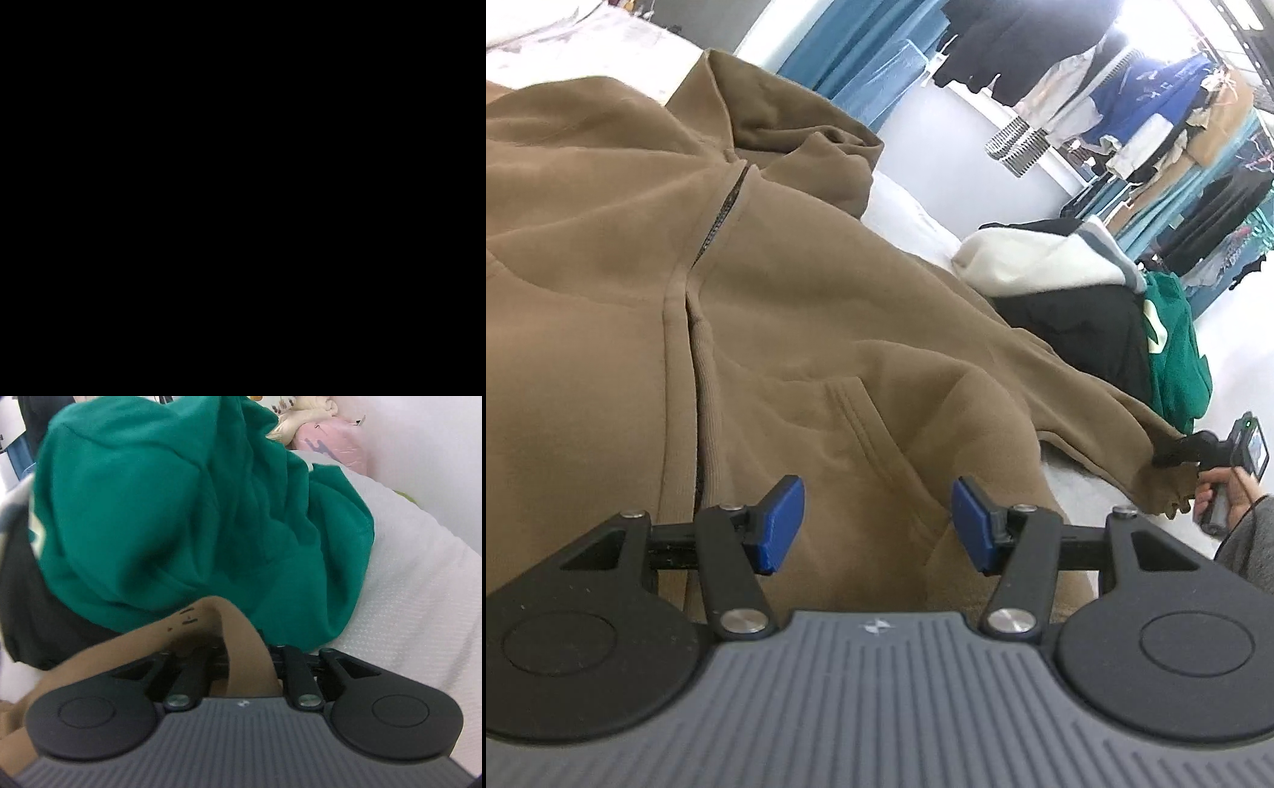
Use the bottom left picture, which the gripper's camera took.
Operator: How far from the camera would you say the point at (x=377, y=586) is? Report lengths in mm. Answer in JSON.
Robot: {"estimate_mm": 213}
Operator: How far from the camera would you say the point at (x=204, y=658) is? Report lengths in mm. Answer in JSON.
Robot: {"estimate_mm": 84}
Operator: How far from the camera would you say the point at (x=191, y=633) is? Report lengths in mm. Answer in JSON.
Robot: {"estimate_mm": 96}
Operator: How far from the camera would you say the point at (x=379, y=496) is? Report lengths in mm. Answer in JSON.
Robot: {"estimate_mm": 324}
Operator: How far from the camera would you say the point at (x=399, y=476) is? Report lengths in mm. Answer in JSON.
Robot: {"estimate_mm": 1067}
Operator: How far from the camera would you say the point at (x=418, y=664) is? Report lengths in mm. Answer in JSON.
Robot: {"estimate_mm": 150}
